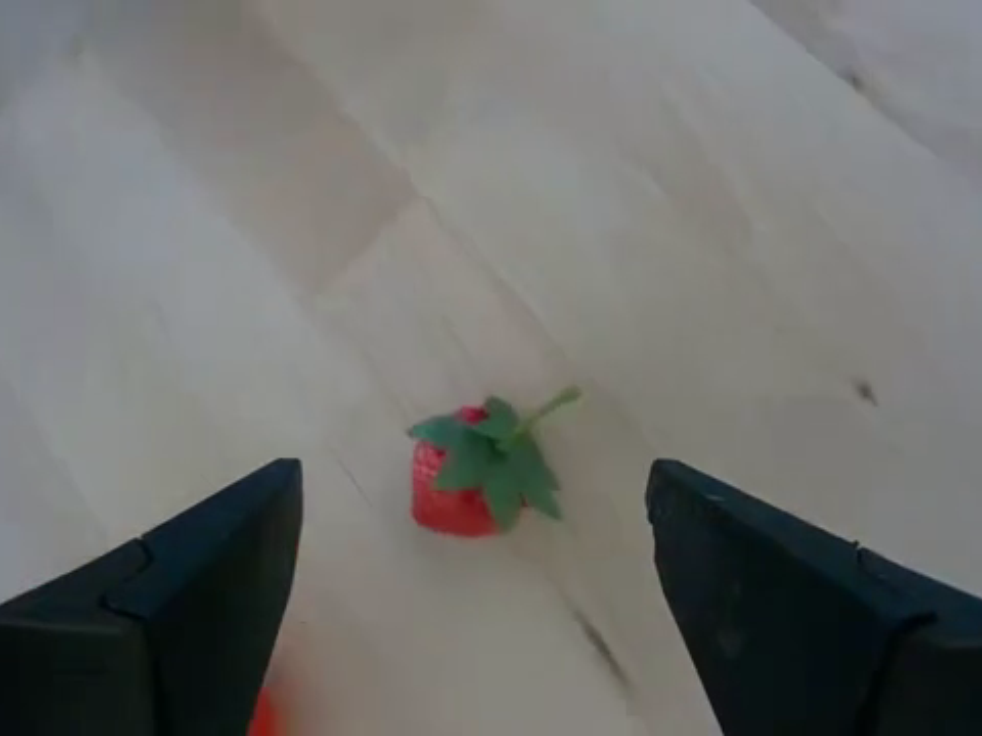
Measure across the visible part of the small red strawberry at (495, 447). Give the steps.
Physical size ≈ 3.4 cm
Edge pixels: (489, 397), (505, 527)
Size in pixels = sqrt((505 - 489)^2 + (527 - 397)^2) = 131 px
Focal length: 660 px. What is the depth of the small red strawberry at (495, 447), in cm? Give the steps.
Distance = focal length * physical size / size in pixels = 660 * 3.4 / 131 = 17.1 cm
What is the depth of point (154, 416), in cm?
20.9
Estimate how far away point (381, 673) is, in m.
0.185
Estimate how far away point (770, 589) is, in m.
0.073
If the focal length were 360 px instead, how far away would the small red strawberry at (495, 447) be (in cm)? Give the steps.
Distance = focal length * physical size / size in pixels = 360 * 3.4 / 131 = 9.3 cm
